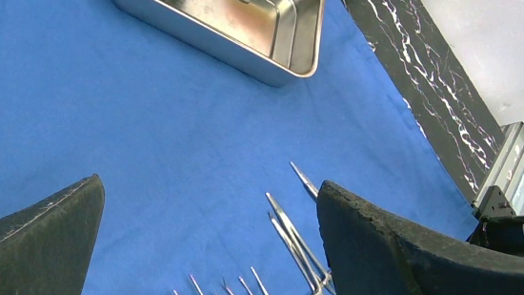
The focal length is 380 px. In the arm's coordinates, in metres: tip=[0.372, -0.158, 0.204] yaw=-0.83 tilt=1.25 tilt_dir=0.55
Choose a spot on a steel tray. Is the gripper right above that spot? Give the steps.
Steel tray: pixel (243, 3)
Going straight down, the gripper lands at: (98, 228)
Error right in the image ~ 0.143 m
Error up in the image ~ 0.272 m
Image right, in the arm's axes = (cos(yaw), sin(yaw)) = (cos(-0.83), sin(-0.83)) = (0.675, -0.738)
Image up, in the arm's axes = (-sin(yaw), cos(yaw)) = (0.738, 0.675)
Move = error right * image right + error up * image up = 0.143 * (0.675, -0.738) + 0.272 * (0.738, 0.675) = (0.297, 0.078) m
New position = tip + move = (0.372, -0.158) + (0.297, 0.078) = (0.669, -0.080) m
Distance to move = sqrt(0.297**2 + 0.078**2) = 0.307 m
Lined up (within 0.02 m)? 0.307 >= 0.02, so no
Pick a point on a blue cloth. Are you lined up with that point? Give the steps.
Blue cloth: pixel (46, 89)
Going straight down, the gripper lands at: (98, 228)
Error right in the image ~ -0.055 m
Error up in the image ~ 0.111 m
Image right, in the arm's axes = (cos(yaw), sin(yaw)) = (cos(-0.83), sin(-0.83)) = (0.675, -0.738)
Image up, in the arm's axes = (-sin(yaw), cos(yaw)) = (0.738, 0.675)
Move = error right * image right + error up * image up = -0.055 * (0.675, -0.738) + 0.111 * (0.738, 0.675) = (0.045, 0.116) m
New position = tip + move = (0.372, -0.158) + (0.045, 0.116) = (0.417, -0.042) m
Distance to move = sqrt(0.045**2 + 0.116**2) = 0.124 m
Lined up (within 0.02 m)? 0.124 >= 0.02, so no
